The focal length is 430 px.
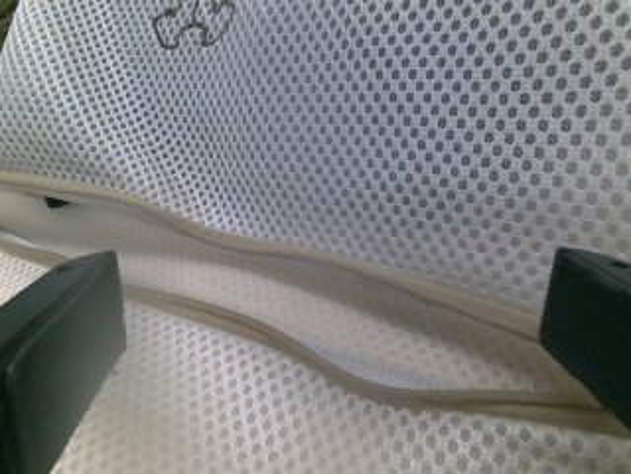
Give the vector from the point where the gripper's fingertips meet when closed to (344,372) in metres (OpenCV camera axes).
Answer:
(0.008, 0.042, 0.043)

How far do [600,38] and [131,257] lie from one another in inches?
8.00

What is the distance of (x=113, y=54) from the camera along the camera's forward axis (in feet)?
0.692

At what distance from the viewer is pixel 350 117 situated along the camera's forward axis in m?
0.171

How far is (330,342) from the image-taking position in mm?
163

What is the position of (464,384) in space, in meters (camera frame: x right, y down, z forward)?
(0.046, 0.046, 0.135)

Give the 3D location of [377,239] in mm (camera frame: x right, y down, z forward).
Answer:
(24, 1, 168)

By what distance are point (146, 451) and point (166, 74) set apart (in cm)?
16.6

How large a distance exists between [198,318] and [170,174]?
71 mm

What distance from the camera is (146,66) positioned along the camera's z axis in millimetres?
208

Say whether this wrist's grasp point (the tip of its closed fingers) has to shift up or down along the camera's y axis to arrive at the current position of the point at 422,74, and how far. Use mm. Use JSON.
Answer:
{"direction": "up", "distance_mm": 67}

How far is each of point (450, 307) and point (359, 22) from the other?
11.6 cm

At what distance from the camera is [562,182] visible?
13.6cm

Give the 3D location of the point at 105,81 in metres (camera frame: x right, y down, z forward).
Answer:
(-0.106, -0.079, 0.210)

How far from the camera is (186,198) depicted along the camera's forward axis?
0.649 ft

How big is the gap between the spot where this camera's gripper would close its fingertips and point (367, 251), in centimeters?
5.9

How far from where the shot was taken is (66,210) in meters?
0.211

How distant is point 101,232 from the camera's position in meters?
0.204

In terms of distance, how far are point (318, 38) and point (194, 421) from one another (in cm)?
15.8

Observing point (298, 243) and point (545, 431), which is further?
point (298, 243)

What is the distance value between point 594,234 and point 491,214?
2.9 cm

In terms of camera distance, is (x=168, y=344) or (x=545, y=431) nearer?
(x=545, y=431)

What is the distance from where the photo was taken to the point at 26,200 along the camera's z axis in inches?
8.55

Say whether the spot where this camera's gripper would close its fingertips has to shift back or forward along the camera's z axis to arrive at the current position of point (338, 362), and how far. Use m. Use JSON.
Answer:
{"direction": "forward", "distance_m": 0.046}
